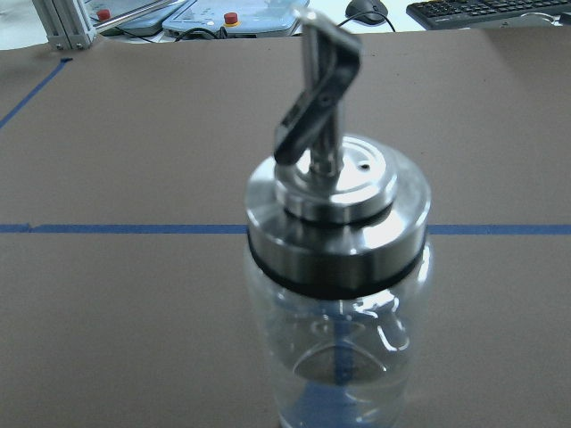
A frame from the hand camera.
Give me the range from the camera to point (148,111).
Around 48.8 centimeters.
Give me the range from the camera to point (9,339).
Around 27.7 centimeters.
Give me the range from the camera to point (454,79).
Around 49.2 centimeters.
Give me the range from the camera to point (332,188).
Around 10.4 centimeters.
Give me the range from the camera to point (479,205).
Around 33.8 centimeters.
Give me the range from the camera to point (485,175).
Around 36.5 centimeters.
